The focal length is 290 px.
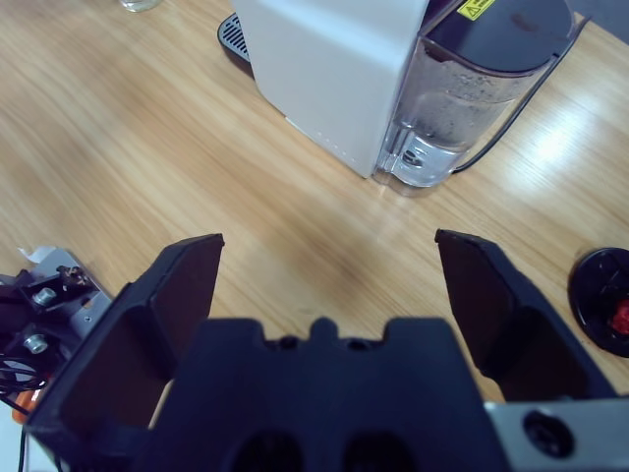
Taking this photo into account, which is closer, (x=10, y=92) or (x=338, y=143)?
(x=338, y=143)

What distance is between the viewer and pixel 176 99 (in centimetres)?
35.3

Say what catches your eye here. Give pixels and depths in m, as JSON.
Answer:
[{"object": "white coffee machine", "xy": [324, 70], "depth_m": 0.237}]

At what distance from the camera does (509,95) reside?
0.177 m

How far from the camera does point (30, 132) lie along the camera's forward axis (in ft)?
1.121

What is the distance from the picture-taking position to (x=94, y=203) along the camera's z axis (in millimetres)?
317

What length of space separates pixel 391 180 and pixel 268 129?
15.6 cm

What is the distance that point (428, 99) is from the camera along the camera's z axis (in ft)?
0.653

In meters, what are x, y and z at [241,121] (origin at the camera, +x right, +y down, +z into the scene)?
(-0.096, -0.153, 0.345)

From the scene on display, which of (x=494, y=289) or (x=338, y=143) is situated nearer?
(x=494, y=289)

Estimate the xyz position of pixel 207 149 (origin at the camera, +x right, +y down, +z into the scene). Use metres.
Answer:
(-0.132, -0.115, 0.335)

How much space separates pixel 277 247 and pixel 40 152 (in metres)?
0.307

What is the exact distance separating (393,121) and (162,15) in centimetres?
38.3

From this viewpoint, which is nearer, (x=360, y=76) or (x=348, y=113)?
(x=360, y=76)

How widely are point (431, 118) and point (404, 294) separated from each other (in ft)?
0.533

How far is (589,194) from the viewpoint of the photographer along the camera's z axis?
32.4cm

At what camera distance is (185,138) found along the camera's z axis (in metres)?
0.339

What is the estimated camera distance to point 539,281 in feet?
0.976
